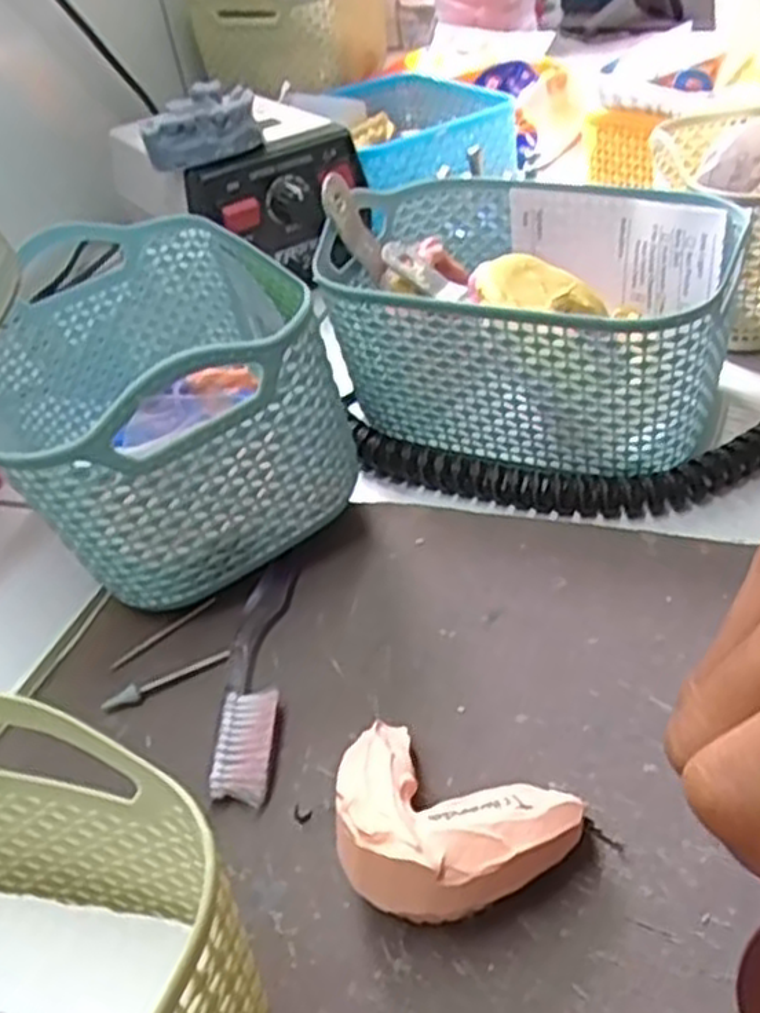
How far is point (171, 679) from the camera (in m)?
0.30
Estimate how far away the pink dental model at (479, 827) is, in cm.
24.1
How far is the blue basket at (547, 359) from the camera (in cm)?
39.7
